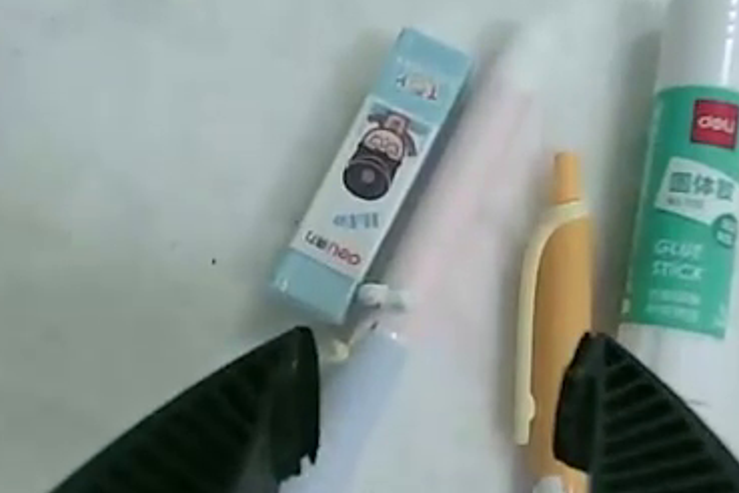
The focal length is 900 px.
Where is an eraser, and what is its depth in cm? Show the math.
Position in the image: (393, 131)
Edge pixels: (302, 308), (441, 44)
Span in pixels = √((441 − 302)² + (308 − 44)²) = 298 px
Real span ≈ 6.0 cm
Distance = focal length × real span ÷ span in pixels = 900 × 6.0 ÷ 298 = 18.1 cm
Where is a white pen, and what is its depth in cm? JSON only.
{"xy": [363, 381], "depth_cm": 17.8}
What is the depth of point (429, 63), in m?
0.181
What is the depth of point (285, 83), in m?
0.195
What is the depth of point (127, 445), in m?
0.103
